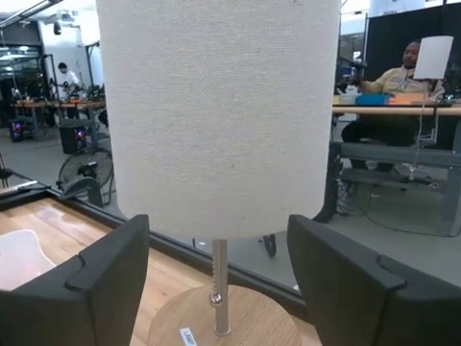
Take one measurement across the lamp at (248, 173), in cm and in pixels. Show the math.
Real size ≈ 13.3 cm
Edge pixels: (115, 173), (325, 173)
Size in the image = 325 − 115 = 210 px
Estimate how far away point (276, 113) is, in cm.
17.8
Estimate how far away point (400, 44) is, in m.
2.558
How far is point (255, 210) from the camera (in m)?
0.191
